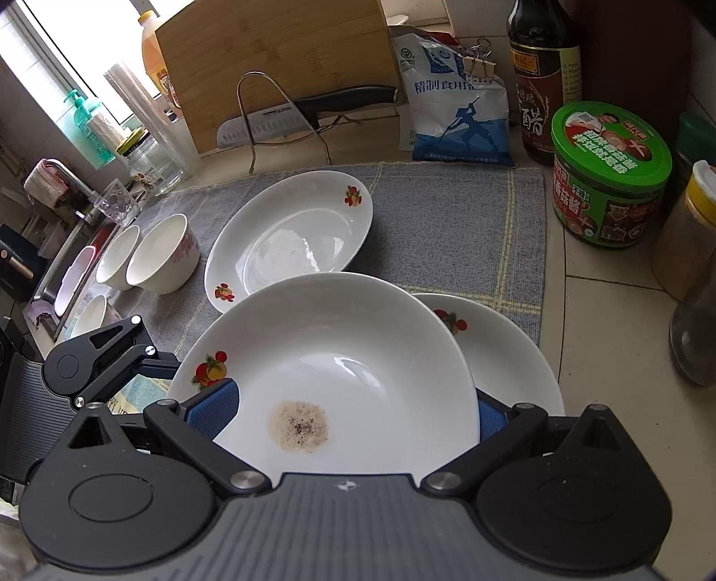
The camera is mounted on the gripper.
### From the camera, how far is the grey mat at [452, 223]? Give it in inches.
10.8 in

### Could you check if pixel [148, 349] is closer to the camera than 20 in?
yes

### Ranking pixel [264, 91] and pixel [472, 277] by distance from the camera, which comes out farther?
pixel [264, 91]

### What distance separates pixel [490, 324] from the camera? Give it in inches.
7.3 in

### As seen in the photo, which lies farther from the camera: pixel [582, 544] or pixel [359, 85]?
pixel [359, 85]

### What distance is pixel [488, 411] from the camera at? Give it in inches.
4.0 in

